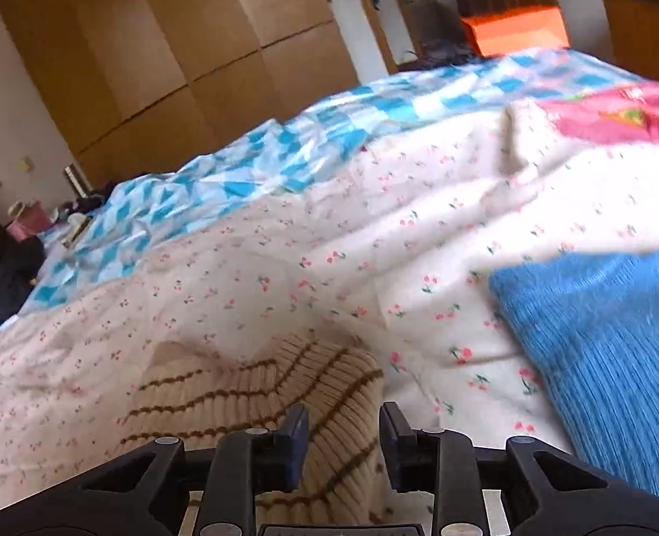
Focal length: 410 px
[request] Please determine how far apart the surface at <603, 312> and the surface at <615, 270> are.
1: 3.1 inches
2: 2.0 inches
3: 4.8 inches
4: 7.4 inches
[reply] 2
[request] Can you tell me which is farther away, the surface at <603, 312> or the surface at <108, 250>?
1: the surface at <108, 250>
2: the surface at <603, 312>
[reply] 1
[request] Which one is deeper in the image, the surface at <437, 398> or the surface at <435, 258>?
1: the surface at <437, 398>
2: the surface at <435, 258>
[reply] 2
